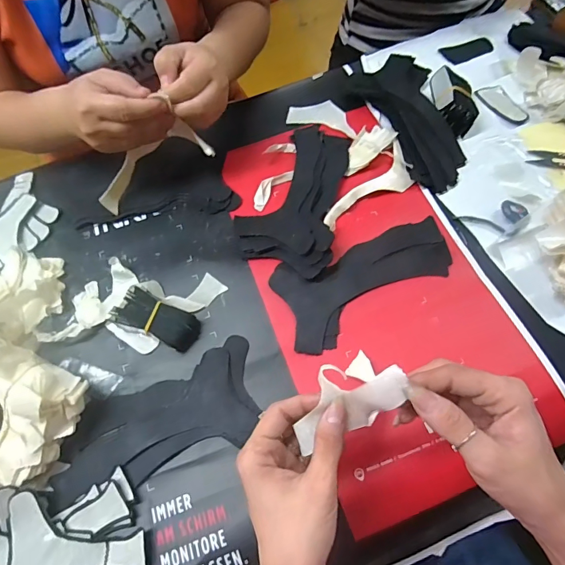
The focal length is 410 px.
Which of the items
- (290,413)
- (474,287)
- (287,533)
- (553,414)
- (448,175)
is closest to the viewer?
(287,533)

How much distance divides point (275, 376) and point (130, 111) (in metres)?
0.294

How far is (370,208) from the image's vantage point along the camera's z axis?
481 millimetres

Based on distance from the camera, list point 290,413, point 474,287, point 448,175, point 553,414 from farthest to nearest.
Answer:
point 448,175
point 474,287
point 553,414
point 290,413

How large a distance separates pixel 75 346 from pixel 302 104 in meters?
0.406

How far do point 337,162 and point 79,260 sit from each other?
12.83 inches

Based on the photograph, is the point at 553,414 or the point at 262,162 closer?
the point at 553,414

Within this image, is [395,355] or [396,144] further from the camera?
[396,144]

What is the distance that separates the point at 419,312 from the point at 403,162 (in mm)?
186

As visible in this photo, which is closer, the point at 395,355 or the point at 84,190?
the point at 395,355

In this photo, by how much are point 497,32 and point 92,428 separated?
2.373 feet

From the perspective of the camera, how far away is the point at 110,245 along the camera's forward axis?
1.588ft

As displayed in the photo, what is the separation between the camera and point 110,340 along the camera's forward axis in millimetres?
435

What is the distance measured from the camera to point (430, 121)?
49.6 centimetres

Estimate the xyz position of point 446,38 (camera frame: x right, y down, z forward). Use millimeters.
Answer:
(230, -343, 578)

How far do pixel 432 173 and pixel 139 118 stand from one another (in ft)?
1.068

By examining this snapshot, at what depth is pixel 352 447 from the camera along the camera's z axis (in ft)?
1.209

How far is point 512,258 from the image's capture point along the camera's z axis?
0.458 m

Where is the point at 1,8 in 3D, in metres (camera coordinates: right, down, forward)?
(-0.308, -0.299, 0.450)

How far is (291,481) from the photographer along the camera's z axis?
0.269 meters

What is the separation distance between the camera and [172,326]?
408 millimetres

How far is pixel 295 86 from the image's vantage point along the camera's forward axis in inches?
21.92

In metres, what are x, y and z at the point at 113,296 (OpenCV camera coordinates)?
(-0.187, 0.015, 0.456)
